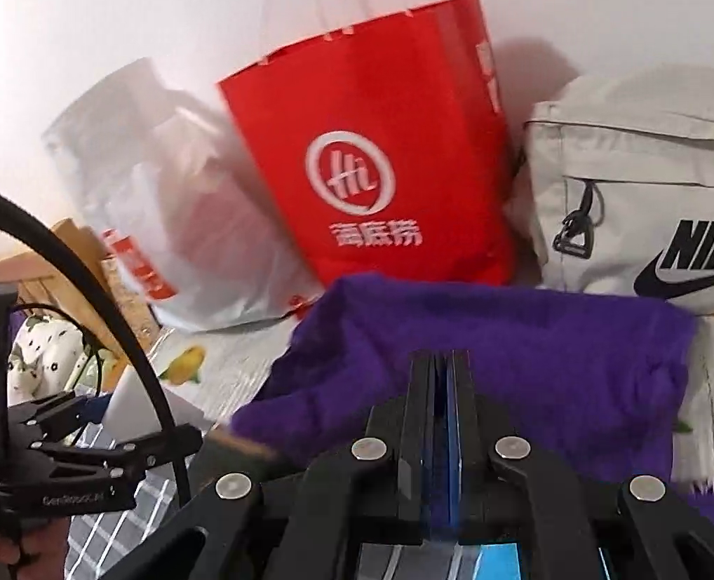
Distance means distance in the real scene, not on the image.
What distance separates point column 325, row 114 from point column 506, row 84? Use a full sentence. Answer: The real-world distance between point column 325, row 114 and point column 506, row 84 is approximately 7.9 inches.
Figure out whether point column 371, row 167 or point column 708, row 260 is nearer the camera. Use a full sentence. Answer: Weighing point column 708, row 260 against point column 371, row 167 for camera distance, the nearer is point column 708, row 260.
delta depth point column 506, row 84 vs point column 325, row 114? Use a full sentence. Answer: The camera's distance to point column 506, row 84 is greater than its distance to point column 325, row 114 by 2.1 inches.
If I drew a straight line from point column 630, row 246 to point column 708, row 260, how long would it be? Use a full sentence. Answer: In the real scene, point column 630, row 246 and point column 708, row 260 are separated by 2.7 inches, point to point.
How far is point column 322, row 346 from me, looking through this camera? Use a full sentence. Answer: The camera is separated from point column 322, row 346 by 16.8 inches.
